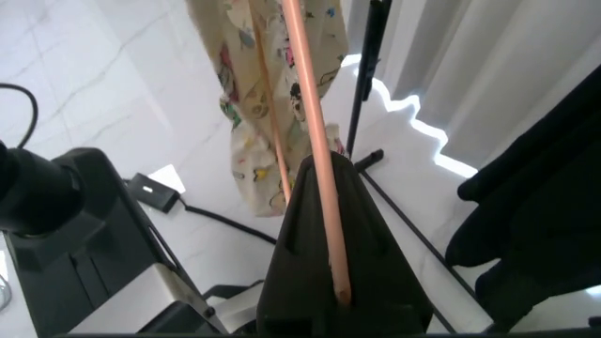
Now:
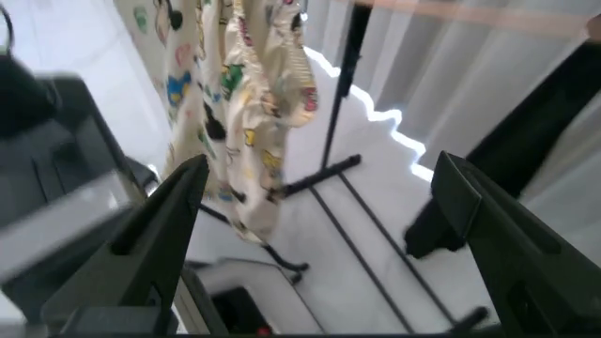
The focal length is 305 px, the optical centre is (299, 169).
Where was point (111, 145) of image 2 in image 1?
[143, 229]
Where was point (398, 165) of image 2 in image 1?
[421, 157]
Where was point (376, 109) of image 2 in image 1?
[393, 98]
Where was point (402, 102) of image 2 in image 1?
[420, 88]
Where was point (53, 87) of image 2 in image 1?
[75, 169]
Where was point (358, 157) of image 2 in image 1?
[380, 152]
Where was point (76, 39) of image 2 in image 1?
[81, 57]
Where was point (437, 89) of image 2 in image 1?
[459, 75]
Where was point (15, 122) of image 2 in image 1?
[46, 219]
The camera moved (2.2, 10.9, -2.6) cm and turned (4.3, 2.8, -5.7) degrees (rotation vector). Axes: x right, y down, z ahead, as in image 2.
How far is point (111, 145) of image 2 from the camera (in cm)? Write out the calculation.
In image 1: (143, 229)
Lens distortion: small
Without the rotation = (143, 229) rotated by (-4.3, -2.8, 5.7) degrees = (114, 238)
Shift in y = 238 - 145 = 93 px
Pixels from centre = 238 - 169 = 69 px
Depth = (focal length * move down - pixels from centre * move ahead) / shift = (305 * 10.9 - 69 * (-2.6)) / 93 = (3324.5 - (-179.4)) / 93 = 3503.9 / 93 = 37.7 cm
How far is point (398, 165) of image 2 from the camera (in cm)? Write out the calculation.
In image 1: (421, 157)
Lens distortion: small
Without the rotation = (421, 157) rotated by (-4.3, -2.8, 5.7) degrees = (404, 191)
Shift in y = 191 - 165 = 26 px
Pixels from centre = 191 - 169 = 22 px
Depth = (focal length * move down - pixels from centre * move ahead) / shift = (305 * 10.9 - 22 * (-2.6)) / 26 = (3324.5 - (-57.2)) / 26 = 3381.7 / 26 = 130.1 cm
